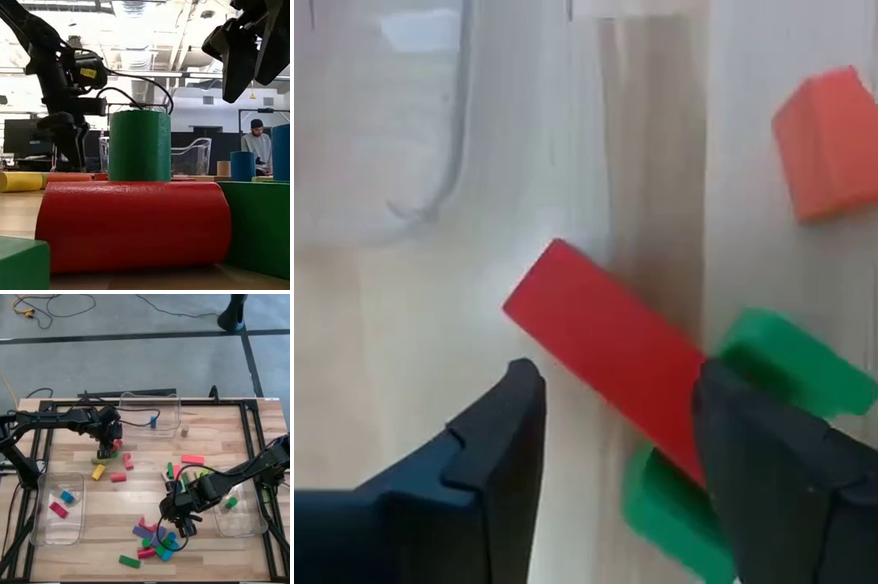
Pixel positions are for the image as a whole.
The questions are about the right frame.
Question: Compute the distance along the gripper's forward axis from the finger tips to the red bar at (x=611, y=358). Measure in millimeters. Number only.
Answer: 14

